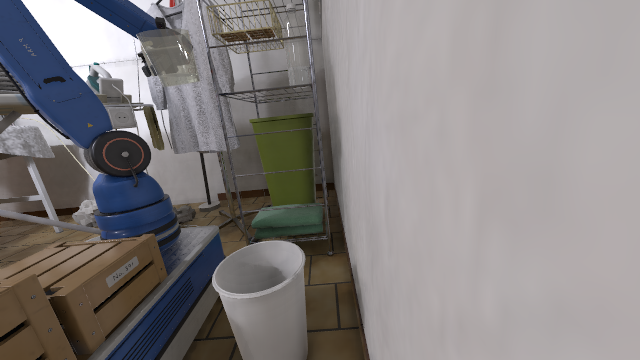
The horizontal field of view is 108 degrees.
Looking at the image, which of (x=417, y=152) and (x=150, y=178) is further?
(x=150, y=178)

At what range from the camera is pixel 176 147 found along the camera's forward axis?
4.516 ft

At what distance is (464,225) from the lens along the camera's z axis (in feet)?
0.345

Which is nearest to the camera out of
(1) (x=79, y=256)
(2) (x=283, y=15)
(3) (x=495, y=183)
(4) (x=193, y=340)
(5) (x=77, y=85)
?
(3) (x=495, y=183)

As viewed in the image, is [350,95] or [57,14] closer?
[350,95]

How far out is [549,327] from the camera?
67mm

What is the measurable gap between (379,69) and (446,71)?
128 mm

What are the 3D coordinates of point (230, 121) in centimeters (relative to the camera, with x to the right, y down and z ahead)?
(-47.8, -31.2, 124.6)

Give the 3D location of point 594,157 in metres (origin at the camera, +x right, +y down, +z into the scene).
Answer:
(0.061, -0.005, 0.052)

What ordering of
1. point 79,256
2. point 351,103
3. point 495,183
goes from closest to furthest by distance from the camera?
point 495,183 < point 351,103 < point 79,256

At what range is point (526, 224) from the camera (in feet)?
0.235

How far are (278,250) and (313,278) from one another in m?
0.350

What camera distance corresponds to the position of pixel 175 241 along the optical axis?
807 mm

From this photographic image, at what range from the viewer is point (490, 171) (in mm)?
85

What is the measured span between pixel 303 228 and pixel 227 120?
27.47 inches

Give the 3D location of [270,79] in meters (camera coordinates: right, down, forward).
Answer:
(-0.399, -0.811, 1.884)

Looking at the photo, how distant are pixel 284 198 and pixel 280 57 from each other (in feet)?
3.910

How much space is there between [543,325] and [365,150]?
287 millimetres

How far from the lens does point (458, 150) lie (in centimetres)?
10.4

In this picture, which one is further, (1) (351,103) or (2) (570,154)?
(1) (351,103)

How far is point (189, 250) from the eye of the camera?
2.505 ft

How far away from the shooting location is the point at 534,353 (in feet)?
0.240

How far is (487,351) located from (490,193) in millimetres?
68
